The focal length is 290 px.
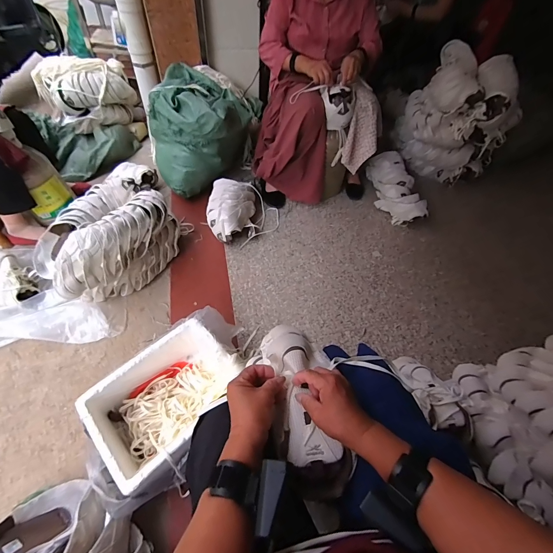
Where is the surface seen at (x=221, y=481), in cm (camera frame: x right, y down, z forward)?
(-6.1, 22.9, 32.6)

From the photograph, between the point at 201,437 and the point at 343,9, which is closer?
the point at 201,437

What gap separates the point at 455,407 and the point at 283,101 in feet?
4.13

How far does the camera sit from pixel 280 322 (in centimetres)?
100.7

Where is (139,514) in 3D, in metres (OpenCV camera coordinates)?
(-0.320, 0.555, 0.682)

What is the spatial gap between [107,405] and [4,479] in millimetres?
361

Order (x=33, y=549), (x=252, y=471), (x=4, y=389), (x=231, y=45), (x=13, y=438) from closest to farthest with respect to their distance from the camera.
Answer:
(x=252, y=471)
(x=33, y=549)
(x=13, y=438)
(x=4, y=389)
(x=231, y=45)

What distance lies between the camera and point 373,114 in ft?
3.75

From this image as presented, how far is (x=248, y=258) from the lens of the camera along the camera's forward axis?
1.17 m

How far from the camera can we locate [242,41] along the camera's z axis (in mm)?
1463

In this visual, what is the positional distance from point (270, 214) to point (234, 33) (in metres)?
0.93

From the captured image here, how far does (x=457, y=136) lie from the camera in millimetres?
1311

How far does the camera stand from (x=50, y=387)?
909 mm

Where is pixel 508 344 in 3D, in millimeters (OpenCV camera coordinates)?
(772, 227, 971)

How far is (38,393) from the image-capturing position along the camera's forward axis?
89.9 centimetres

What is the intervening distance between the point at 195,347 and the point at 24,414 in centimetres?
55.2

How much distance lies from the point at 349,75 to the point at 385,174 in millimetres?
446

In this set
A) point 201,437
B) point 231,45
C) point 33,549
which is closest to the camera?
point 201,437

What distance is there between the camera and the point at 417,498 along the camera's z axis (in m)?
0.33

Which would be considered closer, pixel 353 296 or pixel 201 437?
pixel 201 437

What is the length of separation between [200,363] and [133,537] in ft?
1.33

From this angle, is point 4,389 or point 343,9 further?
point 343,9

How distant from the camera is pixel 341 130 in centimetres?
118.6
